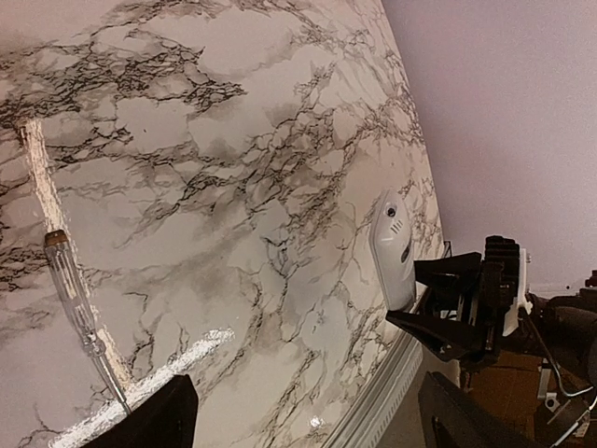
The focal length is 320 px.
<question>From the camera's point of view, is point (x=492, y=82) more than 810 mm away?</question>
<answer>No.</answer>
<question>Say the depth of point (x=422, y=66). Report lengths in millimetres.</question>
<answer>673 mm.</answer>
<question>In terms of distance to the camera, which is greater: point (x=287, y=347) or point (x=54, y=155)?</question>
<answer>Point (x=287, y=347).</answer>
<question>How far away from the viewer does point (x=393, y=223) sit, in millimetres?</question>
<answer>197 mm.</answer>
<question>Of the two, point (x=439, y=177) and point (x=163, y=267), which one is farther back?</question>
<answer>Point (x=439, y=177).</answer>
